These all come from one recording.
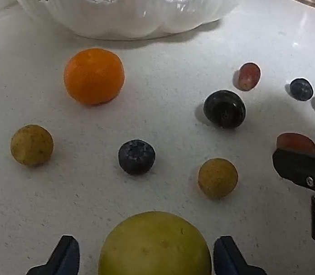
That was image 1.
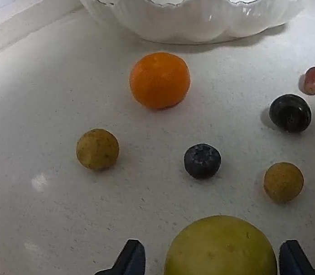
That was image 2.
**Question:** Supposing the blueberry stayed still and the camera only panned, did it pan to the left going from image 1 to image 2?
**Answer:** Yes

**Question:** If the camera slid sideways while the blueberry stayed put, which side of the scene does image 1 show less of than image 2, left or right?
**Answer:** Left

